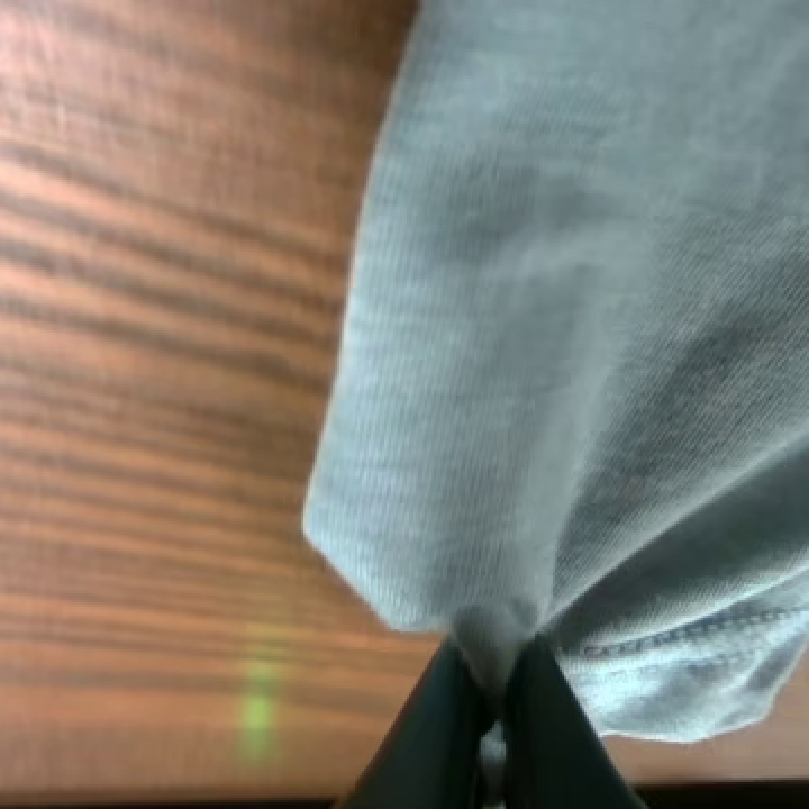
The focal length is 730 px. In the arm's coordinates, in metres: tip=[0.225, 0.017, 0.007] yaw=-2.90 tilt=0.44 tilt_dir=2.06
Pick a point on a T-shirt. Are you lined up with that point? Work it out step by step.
T-shirt: pixel (776, 385)
Going straight down, the gripper lands at: (483, 582)
Error right in the image ~ 0.037 m
Error up in the image ~ 0.029 m
Image right, in the arm's axes = (cos(yaw), sin(yaw)) = (cos(-2.90), sin(-2.90)) = (-0.971, -0.239)
Image up, in the arm's axes = (-sin(yaw), cos(yaw)) = (0.239, -0.971)
Move = error right * image right + error up * image up = 0.037 * (-0.971, -0.239) + 0.029 * (0.239, -0.971) = (-0.029, -0.037) m
New position = tip + move = (0.225, 0.017) + (-0.029, -0.037) = (0.196, -0.020) m
Length of the move = sqrt((-0.029)**2 + (-0.037)**2) = 0.047 m
Lined up (within 0.02 m)? 0.047 >= 0.02, so no
